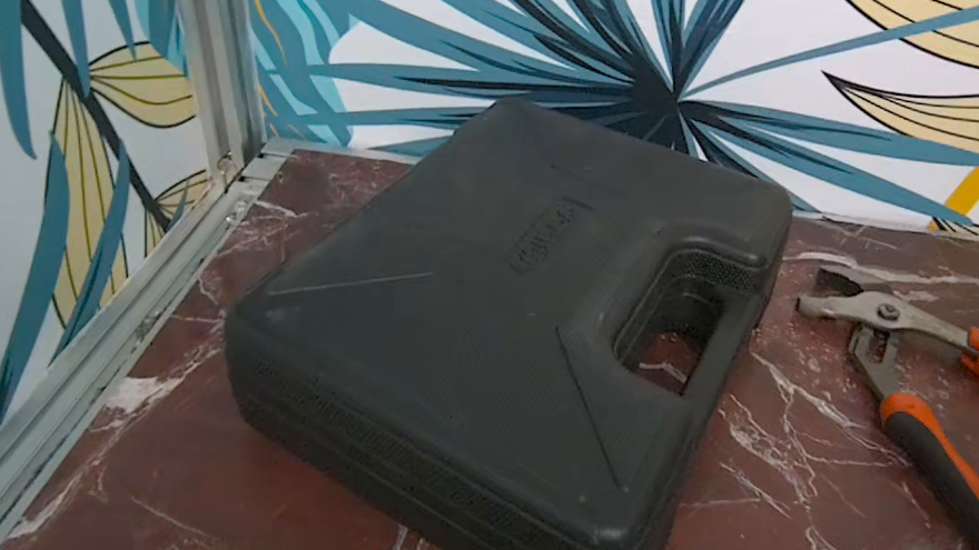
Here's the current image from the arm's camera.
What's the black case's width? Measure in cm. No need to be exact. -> roughly 18cm
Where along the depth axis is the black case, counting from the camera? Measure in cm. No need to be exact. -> roughly 29cm
